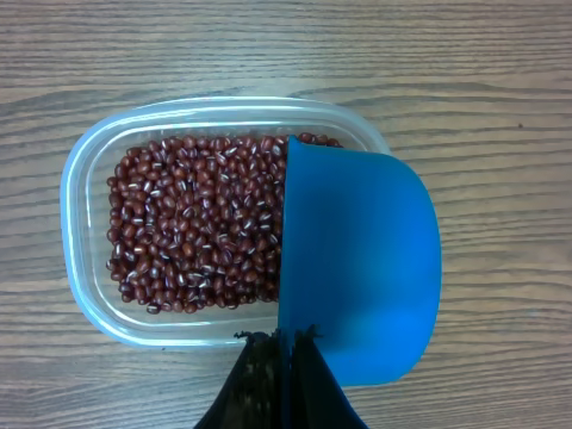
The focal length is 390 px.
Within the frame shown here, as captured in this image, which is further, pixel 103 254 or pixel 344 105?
pixel 344 105

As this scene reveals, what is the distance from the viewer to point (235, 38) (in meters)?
0.24

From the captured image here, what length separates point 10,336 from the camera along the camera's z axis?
25.1cm

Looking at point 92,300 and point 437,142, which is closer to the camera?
point 92,300

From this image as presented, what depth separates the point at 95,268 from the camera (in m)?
0.19

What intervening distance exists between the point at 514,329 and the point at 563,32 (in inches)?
8.33

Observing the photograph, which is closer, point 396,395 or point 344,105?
point 344,105

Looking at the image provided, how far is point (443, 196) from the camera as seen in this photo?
26.4cm

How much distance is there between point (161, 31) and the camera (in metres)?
0.24

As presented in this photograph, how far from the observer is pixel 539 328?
279 millimetres

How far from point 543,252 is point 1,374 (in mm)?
380

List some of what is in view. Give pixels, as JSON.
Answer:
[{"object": "scoop", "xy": [360, 280]}]

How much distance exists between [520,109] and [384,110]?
0.319ft

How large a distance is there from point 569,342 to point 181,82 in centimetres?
33.1

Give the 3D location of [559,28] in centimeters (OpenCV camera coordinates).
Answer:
(18.8, -12.9, 26.0)

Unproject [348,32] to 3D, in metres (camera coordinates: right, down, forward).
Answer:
(0.041, -0.119, 0.250)

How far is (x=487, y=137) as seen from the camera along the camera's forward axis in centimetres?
26.3

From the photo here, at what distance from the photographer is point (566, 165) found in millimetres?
270
